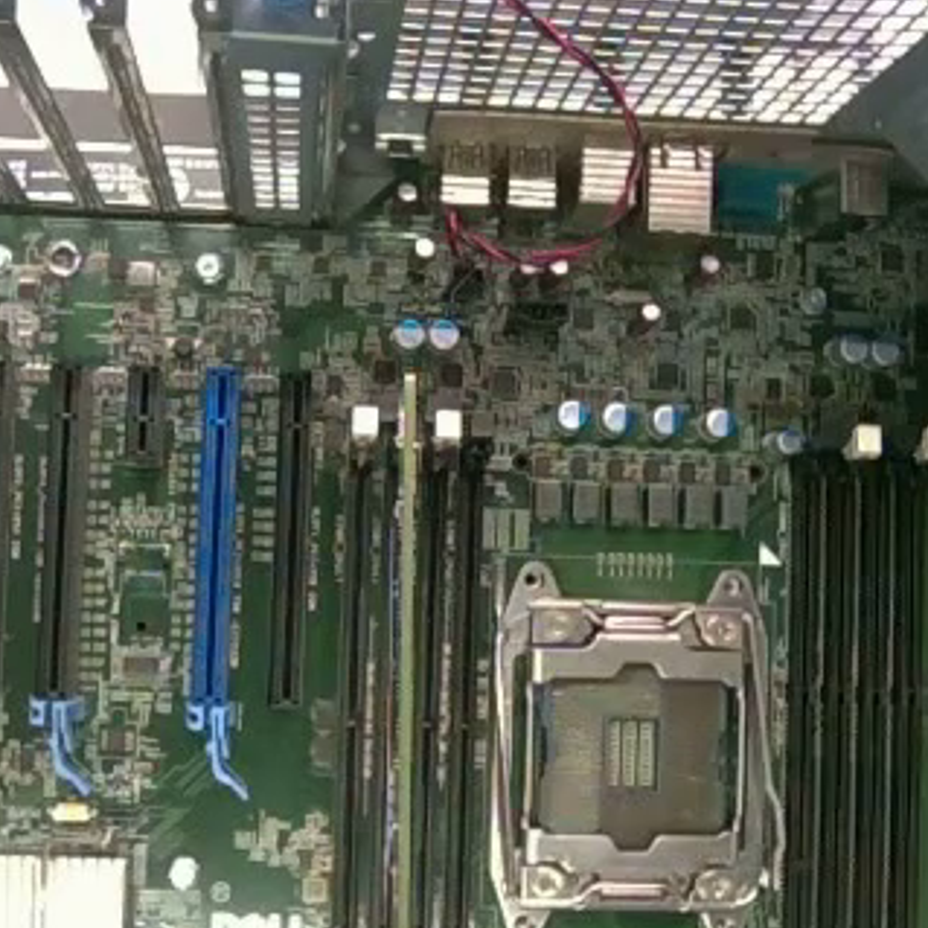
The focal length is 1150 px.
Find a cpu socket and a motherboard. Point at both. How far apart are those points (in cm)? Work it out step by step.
Cpu socket: at (626, 778), depth ≈ 31.6 cm
Motherboard: at (283, 589), depth ≈ 31.6 cm
Offset in the image plane ≈ 10.8 cm
Depth offset = 31.6 − 31.6 = 0.0 cm
Total distance = √(offset in the image plane² + depth offset²) = √(10.8² + 0.0²) = 10.8 cm
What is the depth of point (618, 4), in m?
0.236
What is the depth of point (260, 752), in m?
0.315
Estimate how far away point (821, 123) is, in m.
0.290
